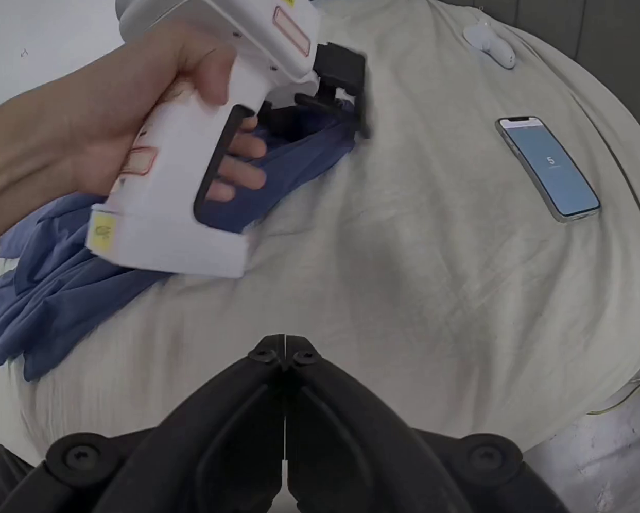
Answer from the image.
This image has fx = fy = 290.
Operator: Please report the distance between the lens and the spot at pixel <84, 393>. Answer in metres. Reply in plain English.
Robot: The depth of the spot at pixel <84, 393> is 0.179 m.
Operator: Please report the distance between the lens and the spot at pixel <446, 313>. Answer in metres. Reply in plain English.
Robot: The depth of the spot at pixel <446, 313> is 0.193 m.
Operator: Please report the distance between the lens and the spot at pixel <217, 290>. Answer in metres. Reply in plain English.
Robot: The depth of the spot at pixel <217, 290> is 0.221 m.
